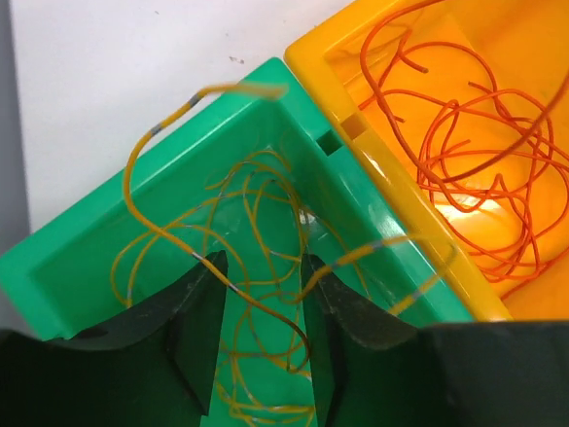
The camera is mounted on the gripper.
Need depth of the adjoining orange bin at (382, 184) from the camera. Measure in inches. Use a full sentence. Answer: Measured from the camera, the adjoining orange bin at (382, 184) is 5 in away.
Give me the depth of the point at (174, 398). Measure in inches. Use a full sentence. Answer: From the lens, the point at (174, 398) is about 3 in away.
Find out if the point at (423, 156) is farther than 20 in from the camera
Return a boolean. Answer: False
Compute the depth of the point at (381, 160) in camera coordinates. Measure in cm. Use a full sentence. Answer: The estimated depth of the point at (381, 160) from the camera is 13 cm.
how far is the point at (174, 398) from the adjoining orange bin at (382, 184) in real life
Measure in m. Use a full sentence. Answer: In the real scene, the adjoining orange bin at (382, 184) and the point at (174, 398) are separated by 0.09 m, point to point.
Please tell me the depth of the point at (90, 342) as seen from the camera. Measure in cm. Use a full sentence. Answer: In this image, the depth of the point at (90, 342) is roughly 6 cm.
